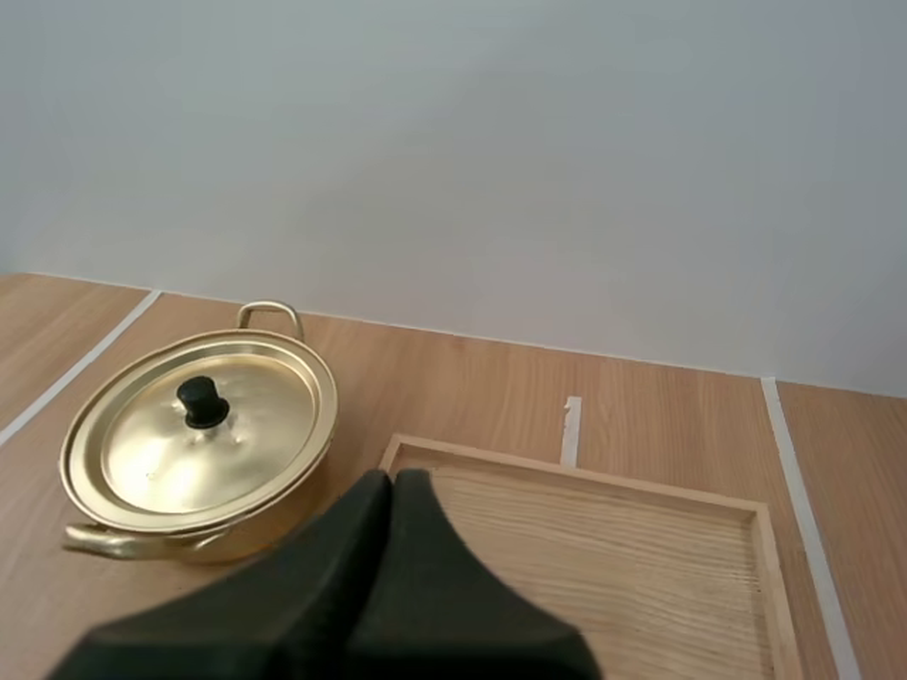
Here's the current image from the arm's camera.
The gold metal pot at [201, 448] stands 9.9cm high.
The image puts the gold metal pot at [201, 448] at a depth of 33.7cm.
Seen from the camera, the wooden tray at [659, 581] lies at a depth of 33.8cm.
